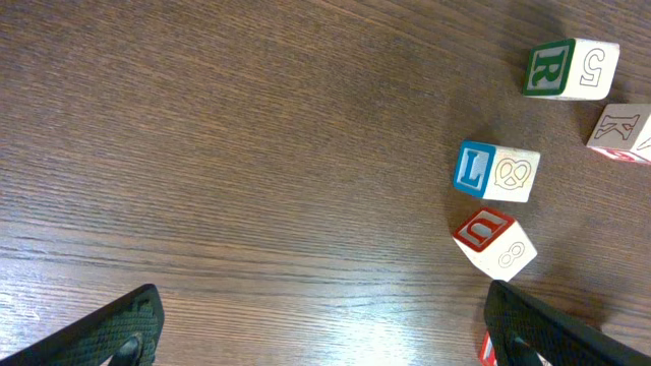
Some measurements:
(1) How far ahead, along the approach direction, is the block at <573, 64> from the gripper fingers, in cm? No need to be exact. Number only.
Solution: 12
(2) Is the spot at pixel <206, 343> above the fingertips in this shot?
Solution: no
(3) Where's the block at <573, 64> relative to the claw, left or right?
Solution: right
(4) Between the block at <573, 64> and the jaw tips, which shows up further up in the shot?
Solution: the block at <573, 64>
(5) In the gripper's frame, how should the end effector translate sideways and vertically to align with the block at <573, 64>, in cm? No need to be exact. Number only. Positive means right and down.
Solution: 13, -5
